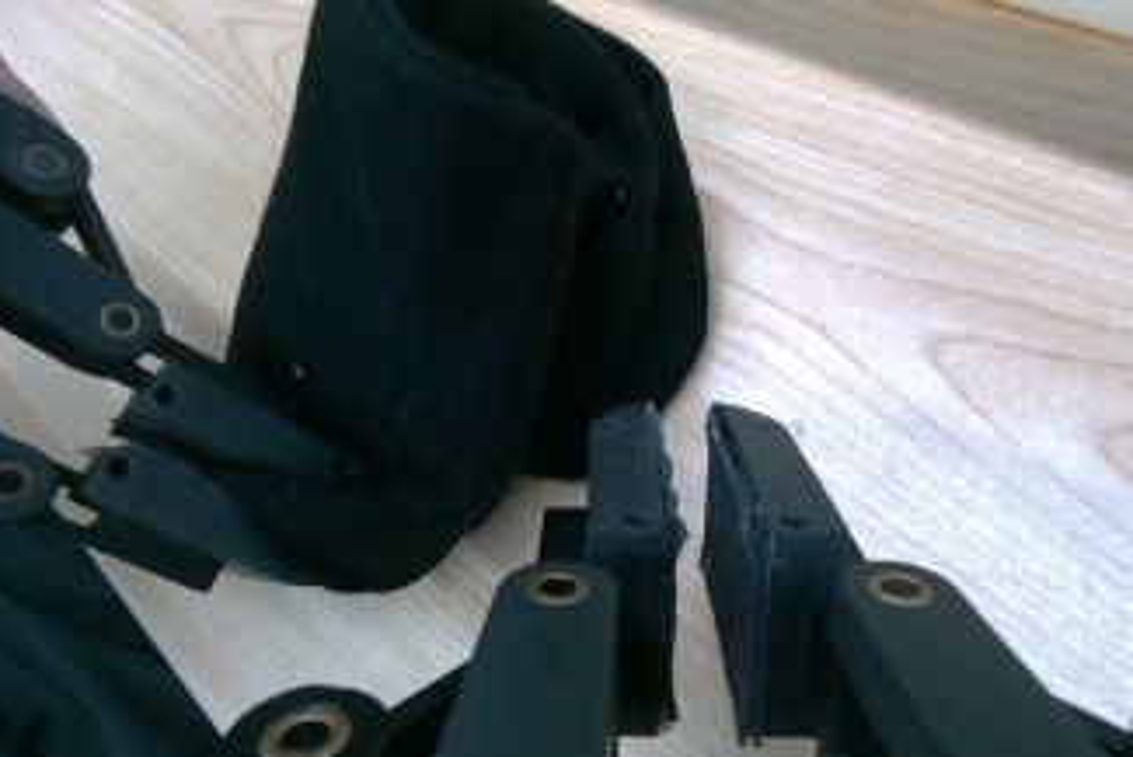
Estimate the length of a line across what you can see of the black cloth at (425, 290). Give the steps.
Physical span ≈ 7.3 cm
Endpoints: (256, 246), (691, 361)
Apparent span = √((691 - 256)² + (361 - 246)²) = 450 px
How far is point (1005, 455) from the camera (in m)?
0.118
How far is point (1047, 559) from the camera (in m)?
0.111
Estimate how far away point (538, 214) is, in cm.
9.7
